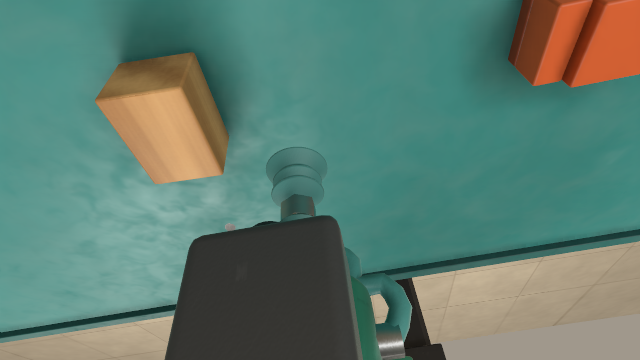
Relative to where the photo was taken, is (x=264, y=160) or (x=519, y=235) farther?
(x=519, y=235)

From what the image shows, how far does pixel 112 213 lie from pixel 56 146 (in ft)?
0.314

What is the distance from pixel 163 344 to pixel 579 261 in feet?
11.060

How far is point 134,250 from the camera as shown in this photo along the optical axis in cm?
41.1

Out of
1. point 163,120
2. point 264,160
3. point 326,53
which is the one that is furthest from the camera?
point 264,160

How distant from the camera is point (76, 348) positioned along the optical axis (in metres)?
2.788

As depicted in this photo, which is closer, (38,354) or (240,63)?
(240,63)

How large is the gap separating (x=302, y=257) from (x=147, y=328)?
3103 mm

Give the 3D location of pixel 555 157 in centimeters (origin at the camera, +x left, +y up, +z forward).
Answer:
(-24.9, 2.4, 35.1)

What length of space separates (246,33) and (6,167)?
258 millimetres

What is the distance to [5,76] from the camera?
0.238 metres

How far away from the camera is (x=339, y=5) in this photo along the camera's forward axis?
0.222m

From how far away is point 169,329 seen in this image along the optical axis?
2.658m

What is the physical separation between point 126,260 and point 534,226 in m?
0.540

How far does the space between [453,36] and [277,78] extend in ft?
0.442

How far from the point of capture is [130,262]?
1.411 ft

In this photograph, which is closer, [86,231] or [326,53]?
[326,53]

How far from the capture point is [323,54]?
246 millimetres

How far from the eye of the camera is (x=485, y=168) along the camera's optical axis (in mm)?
355

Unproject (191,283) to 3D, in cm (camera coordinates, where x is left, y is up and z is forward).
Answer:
(2.4, -1.9, 6.1)

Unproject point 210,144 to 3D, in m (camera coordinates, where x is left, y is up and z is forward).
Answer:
(0.080, 0.026, 0.242)

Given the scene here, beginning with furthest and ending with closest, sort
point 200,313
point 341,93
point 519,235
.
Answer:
point 519,235 > point 341,93 > point 200,313

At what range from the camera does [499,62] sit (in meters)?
0.263
